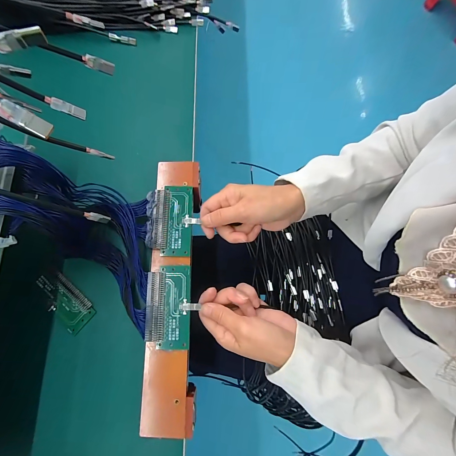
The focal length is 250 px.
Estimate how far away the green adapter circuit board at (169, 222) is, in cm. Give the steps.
Edge pixels: (175, 186), (170, 256)
Real size ~ 9.3 cm
Apparent size = sqrt((175 - 170)**2 + (256 - 186)**2) = 70 px
Depth = focal length * real size / apparent size = 250 * 9.3 / 70 = 33.2 cm
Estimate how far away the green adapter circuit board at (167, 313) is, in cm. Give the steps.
Edge pixels: (168, 266), (167, 350)
Real size ~ 10.1 cm
Apparent size = sqrt((168 - 167)**2 + (350 - 266)**2) = 84 px
Depth = focal length * real size / apparent size = 250 * 10.1 / 84 = 30.1 cm
